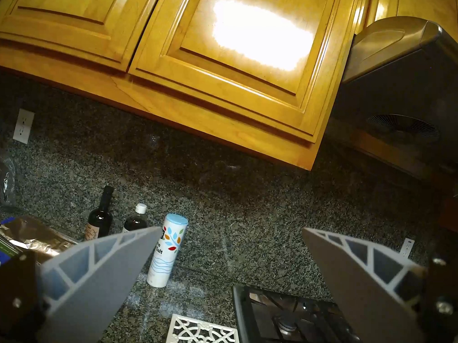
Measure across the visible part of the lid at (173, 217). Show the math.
Actual span ≈ 6.5 cm
Edges: (166, 215), (187, 223)
Apparent span = √((187 - 166)² + (223 - 215)²) = 22 px
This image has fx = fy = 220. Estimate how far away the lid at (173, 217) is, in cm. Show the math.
Depth = focal length × actual span / apparent span = 220 × 6.5 / 22 = 65.0 cm
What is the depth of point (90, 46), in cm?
38.2
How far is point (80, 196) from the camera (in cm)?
69.6
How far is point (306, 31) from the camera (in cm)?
43.7
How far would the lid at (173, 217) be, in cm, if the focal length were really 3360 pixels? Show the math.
Depth = focal length × actual span / apparent span = 3360 × 6.5 / 22 = 992.7 cm
